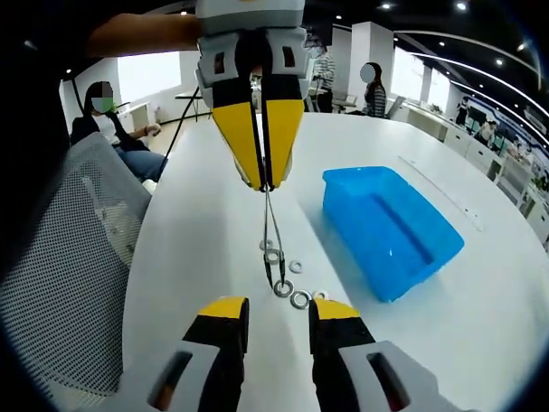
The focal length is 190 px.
Could you tell me how far apart the washers at 281,287 and the point at 137,160 really are (m)? Leave out the unit.
1.211
Measure the point at 193,205 to the point at 145,165, straight line. In m, please. Leave out the unit.
0.990
Depth check: is the washers at 281,287 in front of the point at 203,142 from the camera's point of view?
Yes
